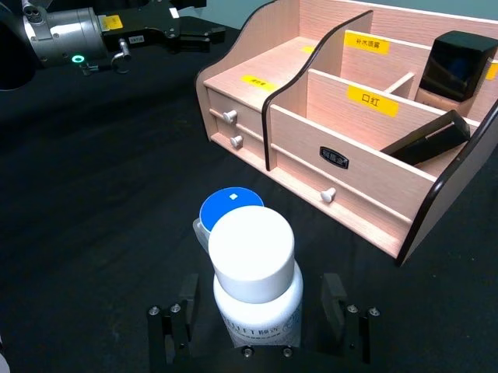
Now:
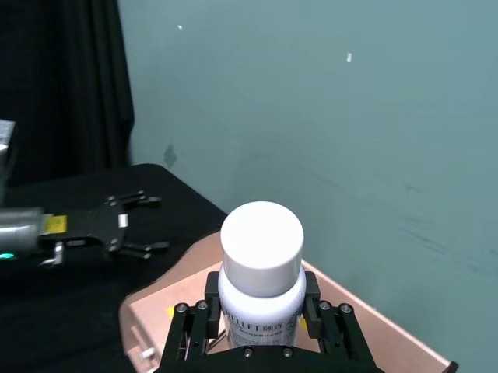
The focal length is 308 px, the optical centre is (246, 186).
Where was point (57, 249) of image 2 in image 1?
[122, 43]
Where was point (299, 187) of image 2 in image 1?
out of view
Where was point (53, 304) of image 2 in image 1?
[132, 121]
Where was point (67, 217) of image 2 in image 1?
[119, 16]
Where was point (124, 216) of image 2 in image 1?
[174, 9]
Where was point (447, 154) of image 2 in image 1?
out of view
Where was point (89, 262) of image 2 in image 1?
[151, 92]
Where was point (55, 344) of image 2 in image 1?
[146, 143]
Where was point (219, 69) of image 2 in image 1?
out of view
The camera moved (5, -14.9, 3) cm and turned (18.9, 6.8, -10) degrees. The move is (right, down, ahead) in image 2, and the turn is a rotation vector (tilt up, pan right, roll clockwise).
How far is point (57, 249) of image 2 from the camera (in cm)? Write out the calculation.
Match in image 1: (122, 43)
Lens distortion: small
Without the rotation = (122, 43) rotated by (-18.9, -6.8, 10) degrees = (110, 129)
Parallax in y = 129 − 249 = -120 px
Pixels from centre = 129 − 186 = -57 px
Depth = (focal length × move down − pixels from centre × move ahead) ÷ parallax = (308 × (-14.9) − (-57) × 3) ÷ (-120) = (-4589.2 − (-171)) ÷ (-120) = -4418.2 ÷ (-120) = 36.8 cm
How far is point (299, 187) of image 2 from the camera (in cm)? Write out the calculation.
Match in image 1: out of view, so can't triangulate
Depth by eye ≈ 53.5 cm
